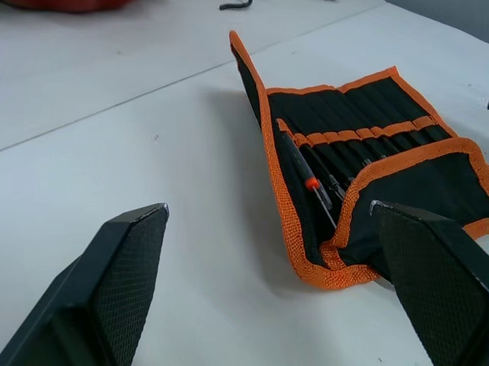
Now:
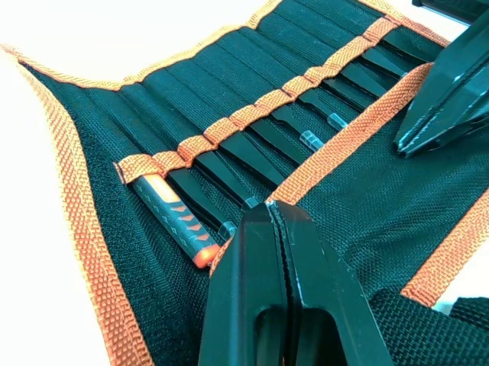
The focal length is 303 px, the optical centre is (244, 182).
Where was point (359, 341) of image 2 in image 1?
on the gripper
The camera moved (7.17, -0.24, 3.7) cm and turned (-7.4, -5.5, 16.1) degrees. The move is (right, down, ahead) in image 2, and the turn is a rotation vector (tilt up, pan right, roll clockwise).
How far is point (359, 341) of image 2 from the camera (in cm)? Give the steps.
Same point in image 1: it moves with the camera, so can't triangulate
Depth by eye ≈ 5.2 cm
